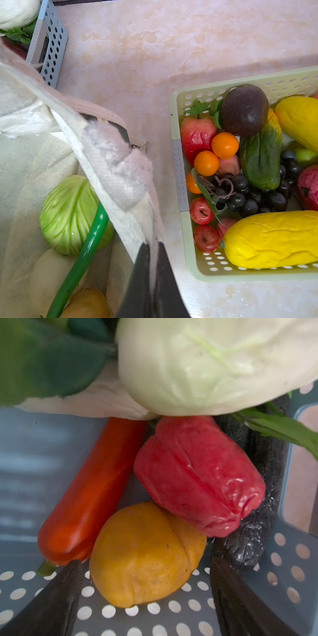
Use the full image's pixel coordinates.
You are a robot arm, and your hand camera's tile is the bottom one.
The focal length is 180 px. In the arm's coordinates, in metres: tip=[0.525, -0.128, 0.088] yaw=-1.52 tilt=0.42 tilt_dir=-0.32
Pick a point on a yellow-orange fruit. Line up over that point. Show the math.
Yellow-orange fruit: at (143, 579)
Going straight down, the gripper lands at: (143, 571)
Error right in the picture ≈ 0.001 m
Error up in the picture ≈ -0.004 m
Picture right, in the arm's axes = (cos(yaw), sin(yaw)) = (cos(-1.52), sin(-1.52)) = (0.051, -0.999)
Picture up, in the arm's axes = (-sin(yaw), cos(yaw)) = (0.999, 0.051)
Move = error right × picture right + error up × picture up = 0.001 × (0.051, -0.999) + (-0.004) × (0.999, 0.051) = (-0.004, -0.001) m
New position = tip + move = (0.525, -0.128) + (-0.004, -0.001) = (0.521, -0.129) m
Length of the move = √((-0.004)² + (-0.001)²) = 0.004 m
Lined up before moving (within 0.02 m)? 0.004 < 0.02, so yes
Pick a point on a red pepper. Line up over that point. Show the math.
Red pepper: at (196, 475)
Going straight down, the gripper lands at: (143, 571)
Error right in the picture ≈ 0.028 m
Error up in the picture ≈ 0.048 m
Picture right, in the arm's axes = (cos(yaw), sin(yaw)) = (cos(-1.52), sin(-1.52)) = (0.051, -0.999)
Picture up, in the arm's axes = (-sin(yaw), cos(yaw)) = (0.999, 0.051)
Move = error right × picture right + error up × picture up = 0.028 × (0.051, -0.999) + 0.048 × (0.999, 0.051) = (0.049, -0.026) m
New position = tip + move = (0.525, -0.128) + (0.049, -0.026) = (0.574, -0.154) m
Length of the move = √(0.049² + (-0.026)²) = 0.055 m
Lined up before moving (within 0.02 m)? 0.055 ≥ 0.02, so no
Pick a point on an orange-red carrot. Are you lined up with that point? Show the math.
Orange-red carrot: at (88, 494)
Going straight down, the gripper lands at: (143, 571)
Error right in the picture ≈ -0.031 m
Error up in the picture ≈ 0.033 m
Picture right, in the arm's axes = (cos(yaw), sin(yaw)) = (cos(-1.52), sin(-1.52)) = (0.051, -0.999)
Picture up, in the arm's axes = (-sin(yaw), cos(yaw)) = (0.999, 0.051)
Move = error right × picture right + error up × picture up = -0.031 × (0.051, -0.999) + 0.033 × (0.999, 0.051) = (0.031, 0.033) m
New position = tip + move = (0.525, -0.128) + (0.031, 0.033) = (0.556, -0.095) m
Length of the move = √(0.031² + 0.033²) = 0.045 m
Lined up (within 0.02 m)? 0.045 ≥ 0.02, so no
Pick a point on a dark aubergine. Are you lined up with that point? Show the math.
Dark aubergine: at (253, 538)
Going straight down, the gripper lands at: (143, 571)
Error right in the picture ≈ 0.084 m
Error up in the picture ≈ 0.001 m
Picture right, in the arm's axes = (cos(yaw), sin(yaw)) = (cos(-1.52), sin(-1.52)) = (0.051, -0.999)
Picture up, in the arm's axes = (-sin(yaw), cos(yaw)) = (0.999, 0.051)
Move = error right × picture right + error up × picture up = 0.084 × (0.051, -0.999) + 0.001 × (0.999, 0.051) = (0.005, -0.084) m
New position = tip + move = (0.525, -0.128) + (0.005, -0.084) = (0.530, -0.212) m
Length of the move = √(0.005² + (-0.084)²) = 0.084 m
Lined up (within 0.02 m)? 0.084 ≥ 0.02, so no
